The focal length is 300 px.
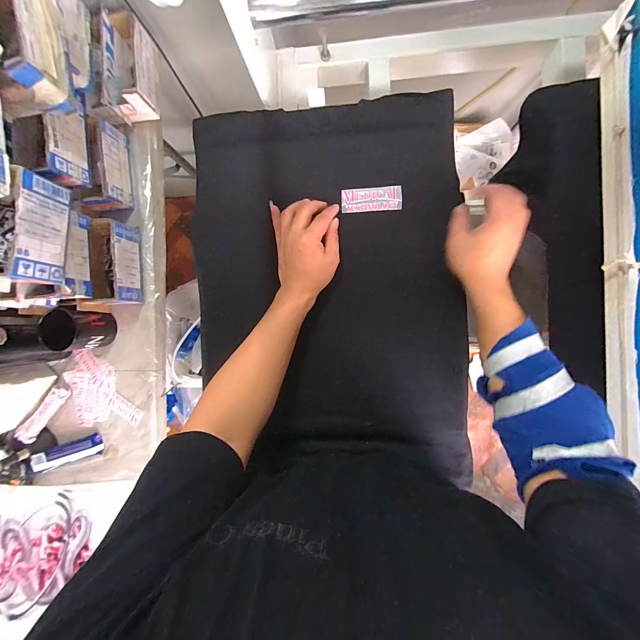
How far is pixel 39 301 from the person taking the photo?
529 mm

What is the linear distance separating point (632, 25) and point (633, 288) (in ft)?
0.92

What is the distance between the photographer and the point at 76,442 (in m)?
0.65

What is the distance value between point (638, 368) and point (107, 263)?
2.826ft

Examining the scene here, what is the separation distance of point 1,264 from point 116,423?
37.6 cm

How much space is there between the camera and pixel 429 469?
430 millimetres

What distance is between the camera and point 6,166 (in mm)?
406

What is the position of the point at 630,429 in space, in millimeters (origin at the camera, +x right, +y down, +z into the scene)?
(345, 122, 333)

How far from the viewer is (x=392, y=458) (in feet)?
1.47

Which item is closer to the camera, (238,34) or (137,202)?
(238,34)

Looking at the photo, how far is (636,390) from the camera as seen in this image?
1.069 ft

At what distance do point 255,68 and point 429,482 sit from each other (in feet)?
2.20

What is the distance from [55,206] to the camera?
45.4 centimetres

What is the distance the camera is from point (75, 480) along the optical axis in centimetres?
67.0

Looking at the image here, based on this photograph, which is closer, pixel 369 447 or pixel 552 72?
pixel 369 447

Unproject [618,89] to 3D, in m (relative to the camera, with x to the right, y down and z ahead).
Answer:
(0.332, -0.256, 0.333)

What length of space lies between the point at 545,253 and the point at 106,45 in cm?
86.7

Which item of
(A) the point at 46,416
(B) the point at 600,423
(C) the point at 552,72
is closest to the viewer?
(B) the point at 600,423

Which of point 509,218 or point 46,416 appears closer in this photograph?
point 509,218

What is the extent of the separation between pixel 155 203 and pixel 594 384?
0.84 meters

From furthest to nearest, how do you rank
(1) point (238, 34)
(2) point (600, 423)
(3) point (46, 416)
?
(3) point (46, 416) → (1) point (238, 34) → (2) point (600, 423)

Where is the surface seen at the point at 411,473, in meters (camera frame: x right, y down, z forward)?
(0.133, 0.224, 0.436)

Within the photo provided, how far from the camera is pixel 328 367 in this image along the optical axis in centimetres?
48.1
